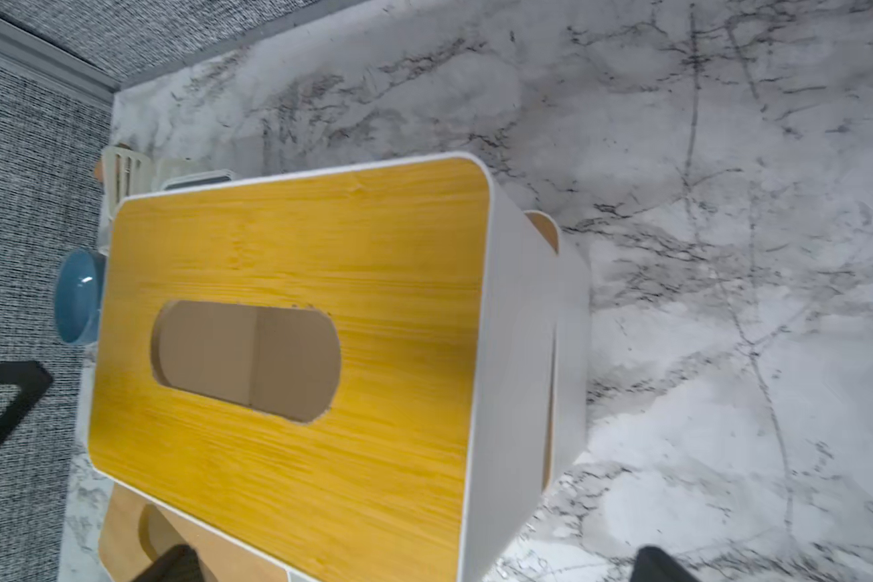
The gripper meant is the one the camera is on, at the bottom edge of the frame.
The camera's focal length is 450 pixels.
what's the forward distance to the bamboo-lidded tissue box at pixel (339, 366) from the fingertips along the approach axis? 2.7 inches from the fingertips.
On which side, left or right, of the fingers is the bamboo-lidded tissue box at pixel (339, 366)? Left for the bamboo-lidded tissue box at pixel (339, 366).
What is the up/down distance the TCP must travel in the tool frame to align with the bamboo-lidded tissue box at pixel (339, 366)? About 0.3 inches up.
